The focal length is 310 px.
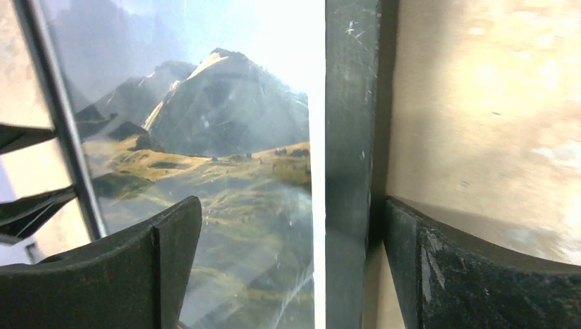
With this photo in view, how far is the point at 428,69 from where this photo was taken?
121 millimetres

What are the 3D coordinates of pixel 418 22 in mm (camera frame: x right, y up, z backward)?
(50, 55, -118)

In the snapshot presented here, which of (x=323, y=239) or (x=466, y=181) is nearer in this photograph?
(x=466, y=181)

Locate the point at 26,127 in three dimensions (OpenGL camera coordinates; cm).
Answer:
(-28.3, 3.9, -32.8)

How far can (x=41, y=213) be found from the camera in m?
0.317

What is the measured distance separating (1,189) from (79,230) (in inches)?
11.39

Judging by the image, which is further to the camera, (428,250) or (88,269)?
(428,250)

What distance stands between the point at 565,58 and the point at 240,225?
0.604 feet

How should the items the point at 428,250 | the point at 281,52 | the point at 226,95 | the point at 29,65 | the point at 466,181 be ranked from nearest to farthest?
the point at 428,250 → the point at 466,181 → the point at 281,52 → the point at 226,95 → the point at 29,65

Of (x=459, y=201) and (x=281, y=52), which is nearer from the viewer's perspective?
(x=459, y=201)

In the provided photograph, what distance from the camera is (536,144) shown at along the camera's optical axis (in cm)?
10.8

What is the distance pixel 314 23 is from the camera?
0.140 metres

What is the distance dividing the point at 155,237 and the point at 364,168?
85 mm

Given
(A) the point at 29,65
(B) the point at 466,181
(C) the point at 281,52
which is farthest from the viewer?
(A) the point at 29,65

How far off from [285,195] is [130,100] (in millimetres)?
158

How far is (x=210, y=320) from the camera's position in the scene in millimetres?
272

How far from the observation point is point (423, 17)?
0.383 ft

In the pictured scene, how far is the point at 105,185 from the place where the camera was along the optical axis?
0.319 m

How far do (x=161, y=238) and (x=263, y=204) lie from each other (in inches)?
3.63

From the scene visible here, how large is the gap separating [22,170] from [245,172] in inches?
19.49

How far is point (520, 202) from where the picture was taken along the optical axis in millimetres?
116

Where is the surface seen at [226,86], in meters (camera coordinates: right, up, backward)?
(-0.038, 0.046, -0.182)

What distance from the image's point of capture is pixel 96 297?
0.230 feet
